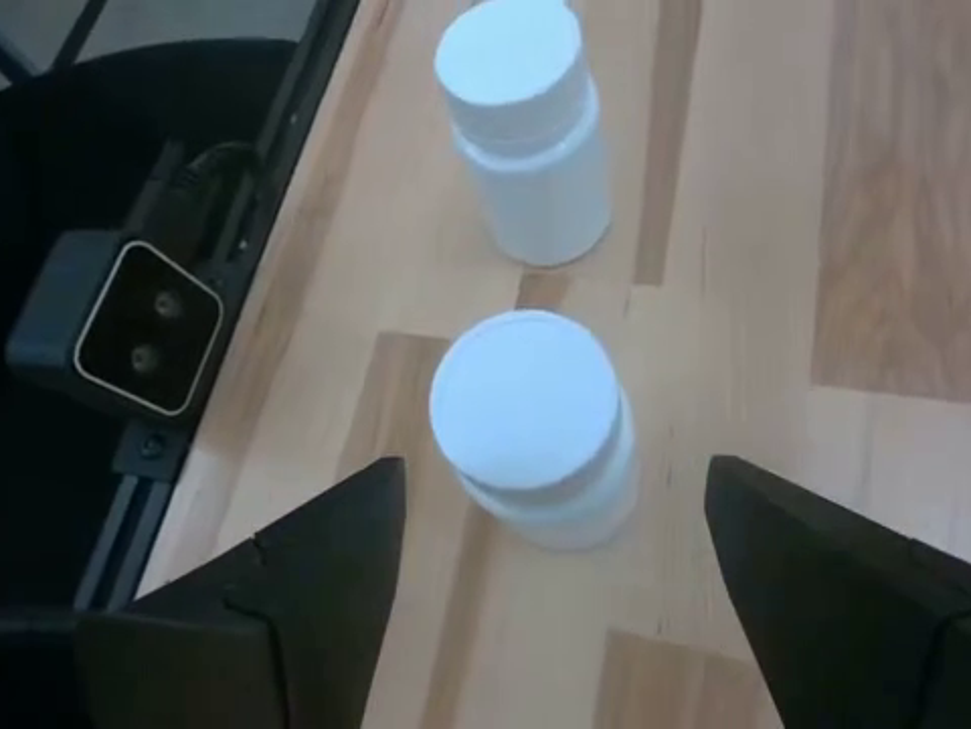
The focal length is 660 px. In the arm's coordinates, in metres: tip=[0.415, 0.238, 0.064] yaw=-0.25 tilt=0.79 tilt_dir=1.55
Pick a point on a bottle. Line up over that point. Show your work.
Bottle: pixel (514, 73)
Going straight down, the gripper lands at: (565, 494)
Offset right in the picture ≈ -0.007 m
Offset up in the picture ≈ 0.096 m
Picture right, in the arm's axes = (cos(yaw), sin(yaw)) = (cos(-0.25), sin(-0.25)) = (0.969, -0.247)
Picture up, in the arm's axes = (-sin(yaw), cos(yaw)) = (0.247, 0.969)
Move = offset right × picture right + offset up × picture up = -0.007 × (0.969, -0.247) + 0.096 × (0.247, 0.969) = (0.017, 0.095) m
Goal = tip + move = (0.415, 0.238) + (0.017, 0.095) = (0.432, 0.333) m
Length of the move = √(0.017² + 0.095²) = 0.097 m
Lined up to begin with (within 0.02 m)? 0.097 ≥ 0.02, so no
